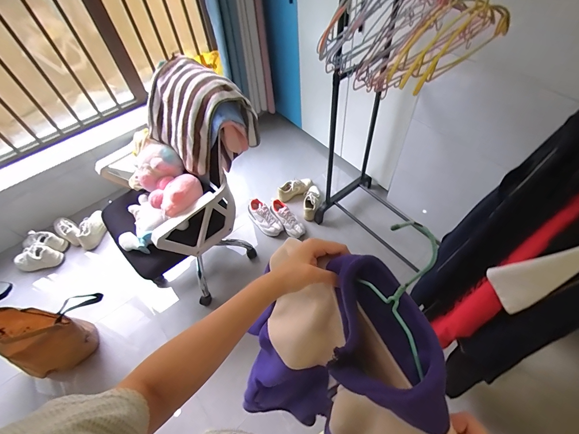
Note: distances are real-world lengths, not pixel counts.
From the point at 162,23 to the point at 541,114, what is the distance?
2.05 metres

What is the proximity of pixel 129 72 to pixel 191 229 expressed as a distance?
1.32 m

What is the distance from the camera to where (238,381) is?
3.773 feet

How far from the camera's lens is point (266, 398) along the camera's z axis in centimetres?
76.7

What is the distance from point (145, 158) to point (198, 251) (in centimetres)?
42.2

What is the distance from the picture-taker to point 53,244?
174.8cm

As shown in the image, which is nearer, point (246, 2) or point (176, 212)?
point (176, 212)

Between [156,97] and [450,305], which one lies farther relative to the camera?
[156,97]

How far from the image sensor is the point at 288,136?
228.5 cm

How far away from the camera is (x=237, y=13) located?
1.62 m

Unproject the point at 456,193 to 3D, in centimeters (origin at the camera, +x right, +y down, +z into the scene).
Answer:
(80.7, -11.3, 141.1)

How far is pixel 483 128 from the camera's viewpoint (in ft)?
3.88

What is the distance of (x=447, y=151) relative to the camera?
134.2 centimetres

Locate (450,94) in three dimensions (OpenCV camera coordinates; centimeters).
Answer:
(65.7, -49.8, 119.0)

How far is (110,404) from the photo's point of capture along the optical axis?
28.4 cm

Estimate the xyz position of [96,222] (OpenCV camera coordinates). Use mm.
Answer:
(-1192, 31, 1803)

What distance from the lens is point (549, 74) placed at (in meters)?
0.94

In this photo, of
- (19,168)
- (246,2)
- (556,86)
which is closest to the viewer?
(556,86)

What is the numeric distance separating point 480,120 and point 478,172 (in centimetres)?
22.8

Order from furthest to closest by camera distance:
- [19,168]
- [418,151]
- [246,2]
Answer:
[19,168] > [246,2] > [418,151]

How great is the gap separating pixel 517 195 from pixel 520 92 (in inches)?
28.94

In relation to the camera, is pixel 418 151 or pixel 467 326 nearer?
pixel 467 326

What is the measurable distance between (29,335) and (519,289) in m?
1.59
